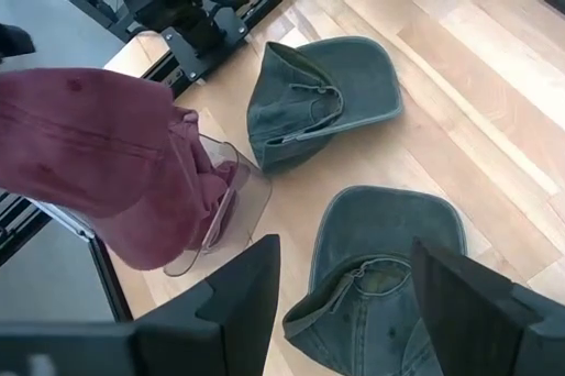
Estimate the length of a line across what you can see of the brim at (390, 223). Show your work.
True size: about 16.5 cm
Endpoints: (315, 243), (454, 208)
Apparent size = sqrt((454 - 315)^2 + (243 - 208)^2) = 143 px
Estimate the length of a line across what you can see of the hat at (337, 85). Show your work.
True size: about 21.7 cm
Endpoints: (247, 116), (392, 67)
Apparent size = sqrt((392 - 247)^2 + (116 - 67)^2) = 153 px
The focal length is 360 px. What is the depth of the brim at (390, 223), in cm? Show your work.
Depth = focal length * true size / apparent size = 360 * 16.5 / 143 = 41.5 cm
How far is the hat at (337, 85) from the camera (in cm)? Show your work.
Depth = focal length * true size / apparent size = 360 * 21.7 / 153 = 51.1 cm
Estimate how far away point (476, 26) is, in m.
0.459
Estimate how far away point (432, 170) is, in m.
0.438
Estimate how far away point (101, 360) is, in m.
0.034
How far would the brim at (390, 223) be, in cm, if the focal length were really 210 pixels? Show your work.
Depth = focal length * true size / apparent size = 210 * 16.5 / 143 = 24.2 cm
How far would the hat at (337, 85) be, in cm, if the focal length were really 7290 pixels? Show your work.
Depth = focal length * true size / apparent size = 7290 * 21.7 / 153 = 1033.9 cm
